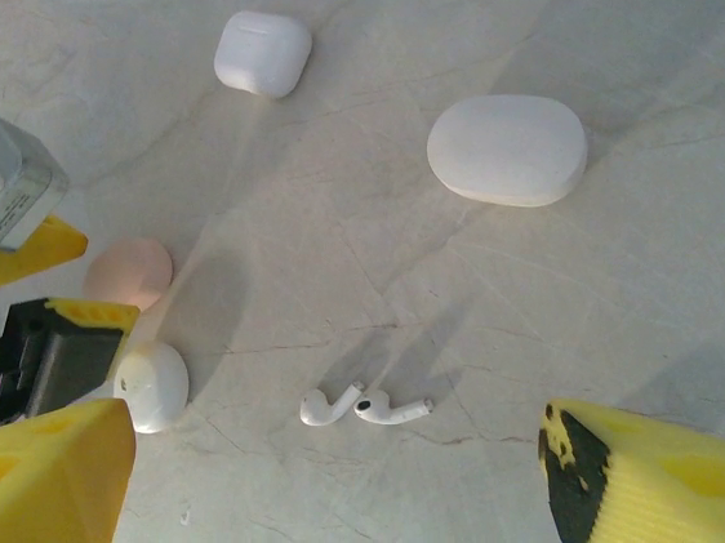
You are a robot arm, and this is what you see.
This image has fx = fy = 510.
### Should the operator aim the camera further left or right to frame the white oval case at column 508, row 150 in the middle?
right

### Would turning the camera left reduce the error in centring the white oval case at column 508, row 150?
no

